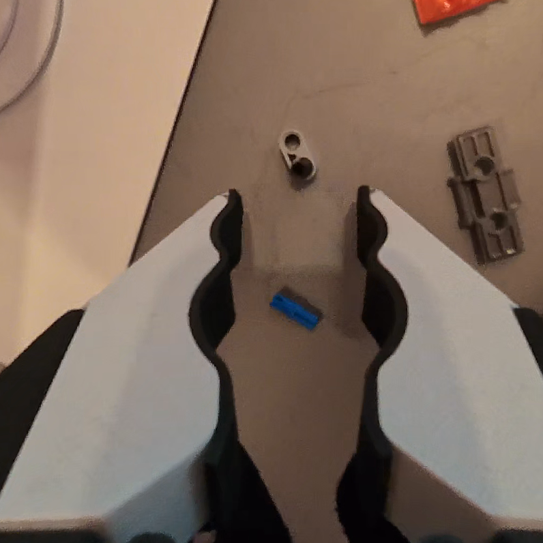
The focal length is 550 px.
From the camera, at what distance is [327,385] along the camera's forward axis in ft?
0.602

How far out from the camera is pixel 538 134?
15.3cm

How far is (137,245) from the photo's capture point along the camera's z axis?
0.607 feet

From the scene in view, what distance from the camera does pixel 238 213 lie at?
13.4 centimetres

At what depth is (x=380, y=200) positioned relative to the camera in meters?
0.123

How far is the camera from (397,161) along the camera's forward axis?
16.2 cm

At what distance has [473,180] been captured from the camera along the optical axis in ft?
0.503
